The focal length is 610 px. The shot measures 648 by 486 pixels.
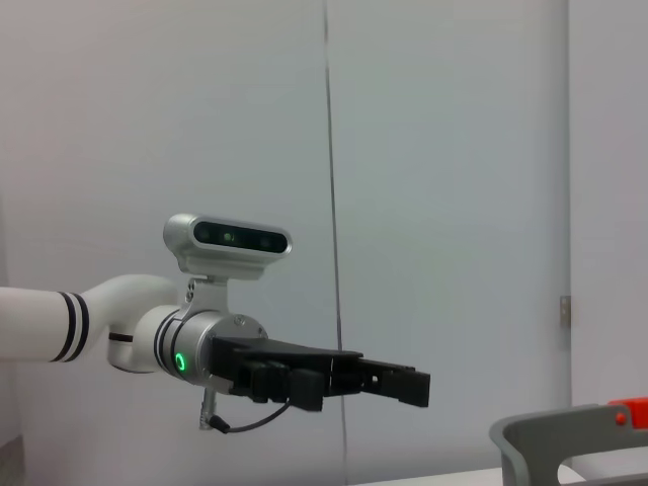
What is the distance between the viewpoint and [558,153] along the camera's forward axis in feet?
2.686

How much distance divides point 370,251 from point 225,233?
38.3 cm

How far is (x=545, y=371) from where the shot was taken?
845mm

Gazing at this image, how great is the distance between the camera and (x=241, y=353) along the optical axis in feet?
1.298

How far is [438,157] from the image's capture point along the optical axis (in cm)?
80.7

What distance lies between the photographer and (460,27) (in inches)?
31.33

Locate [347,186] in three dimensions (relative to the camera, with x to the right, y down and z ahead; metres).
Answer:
(0.023, -0.077, 0.798)

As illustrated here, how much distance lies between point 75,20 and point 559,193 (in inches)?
25.48

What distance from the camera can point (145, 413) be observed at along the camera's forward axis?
768mm

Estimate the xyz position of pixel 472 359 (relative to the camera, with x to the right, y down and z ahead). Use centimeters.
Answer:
(19.3, 15.5, 83.6)

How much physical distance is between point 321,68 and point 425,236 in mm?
256

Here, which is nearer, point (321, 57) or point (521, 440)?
point (521, 440)

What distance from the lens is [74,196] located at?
0.756 metres

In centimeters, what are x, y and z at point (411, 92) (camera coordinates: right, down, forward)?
(10.6, -19.9, 79.6)

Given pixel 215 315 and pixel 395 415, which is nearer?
pixel 215 315

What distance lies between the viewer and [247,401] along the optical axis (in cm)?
80.1

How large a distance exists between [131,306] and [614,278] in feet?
1.803

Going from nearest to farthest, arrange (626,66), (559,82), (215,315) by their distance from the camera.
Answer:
(215,315)
(626,66)
(559,82)

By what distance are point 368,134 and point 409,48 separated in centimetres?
12.1

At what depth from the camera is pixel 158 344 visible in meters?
0.454

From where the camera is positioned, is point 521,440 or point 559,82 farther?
point 559,82

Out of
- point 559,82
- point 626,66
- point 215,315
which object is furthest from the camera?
point 559,82

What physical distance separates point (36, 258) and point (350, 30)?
1.575ft
